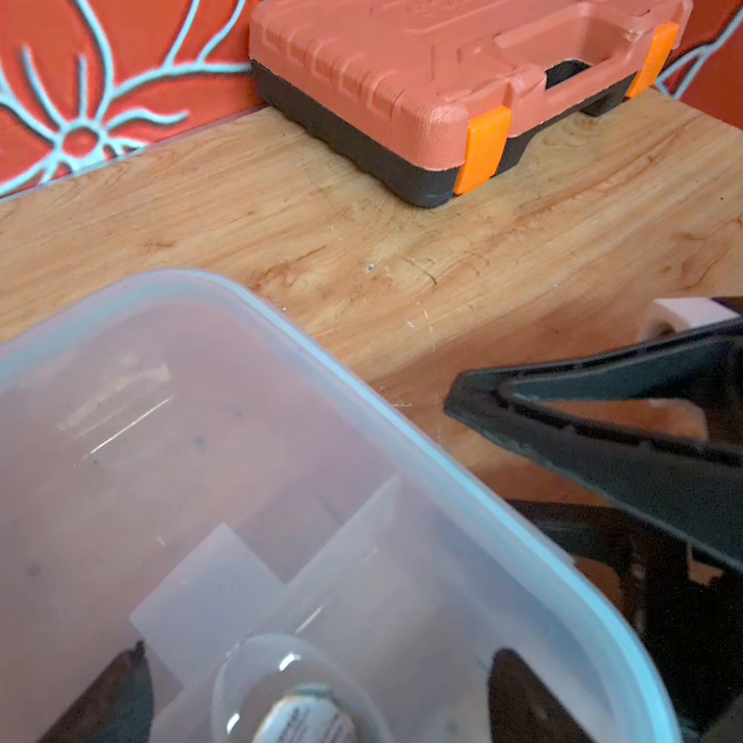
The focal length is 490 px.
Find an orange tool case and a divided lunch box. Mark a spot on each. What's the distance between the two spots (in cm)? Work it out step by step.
Orange tool case: at (422, 75), depth ~ 27.2 cm
Divided lunch box: at (153, 479), depth ~ 19.9 cm
Gap across the image ~ 23.6 cm
Depth gap = 27.2 - 19.9 = 7.3 cm
Straight-line distance = sqrt(gap across the image**2 + depth gap**2) = sqrt(23.6**2 + 7.3**2) = 24.7 cm
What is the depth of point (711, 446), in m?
0.110
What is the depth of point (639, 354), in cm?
13.4
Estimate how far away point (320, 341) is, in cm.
23.9
